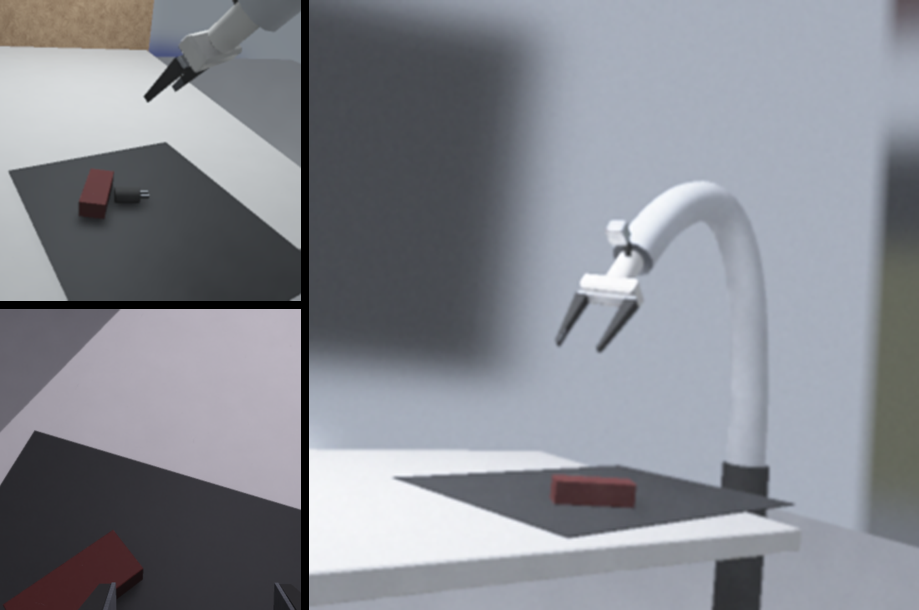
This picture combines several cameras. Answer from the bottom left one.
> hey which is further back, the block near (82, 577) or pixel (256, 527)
pixel (256, 527)
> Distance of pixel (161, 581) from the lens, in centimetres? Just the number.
37.2
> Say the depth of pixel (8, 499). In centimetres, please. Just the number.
41.3
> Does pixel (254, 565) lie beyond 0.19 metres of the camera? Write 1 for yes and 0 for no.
1
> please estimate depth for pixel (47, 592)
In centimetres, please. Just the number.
33.4
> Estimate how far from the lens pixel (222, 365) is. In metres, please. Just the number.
0.531
